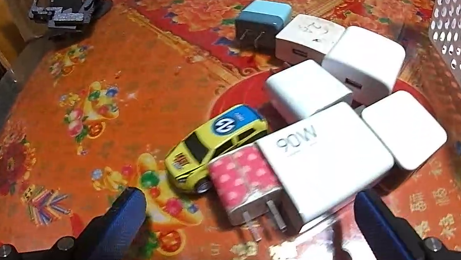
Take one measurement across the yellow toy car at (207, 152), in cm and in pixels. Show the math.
Actual size ≈ 6.8 cm
Edge pixels: (173, 186), (253, 108)
Size in pixels = √((253 - 173)² + (186 - 108)²) = 112 px
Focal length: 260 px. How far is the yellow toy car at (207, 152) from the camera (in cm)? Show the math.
Depth = focal length × actual size / size in pixels = 260 × 6.8 / 112 = 15.8 cm
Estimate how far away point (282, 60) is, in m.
0.239
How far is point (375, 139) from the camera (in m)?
0.131
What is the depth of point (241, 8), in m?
0.312
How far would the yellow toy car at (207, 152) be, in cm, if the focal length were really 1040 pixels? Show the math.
Depth = focal length × actual size / size in pixels = 1040 × 6.8 / 112 = 63.1 cm
